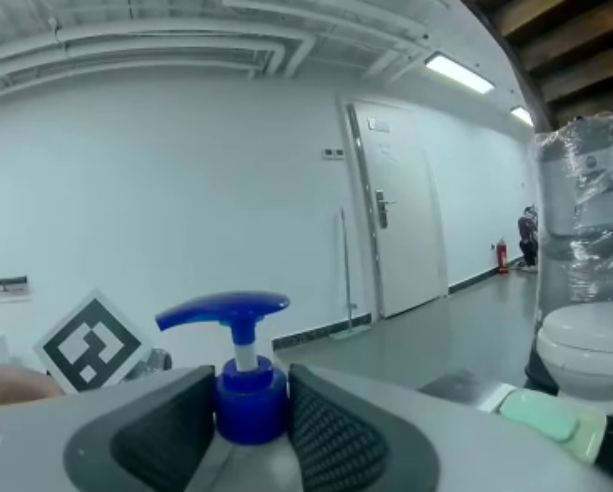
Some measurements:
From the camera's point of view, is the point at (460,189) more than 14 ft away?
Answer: No.
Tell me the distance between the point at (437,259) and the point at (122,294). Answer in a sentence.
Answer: The segment joining the point at (437,259) and the point at (122,294) has a length of 9.3 ft.
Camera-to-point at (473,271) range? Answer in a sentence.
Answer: The photo places the point at (473,271) at a depth of 9.5 ft.
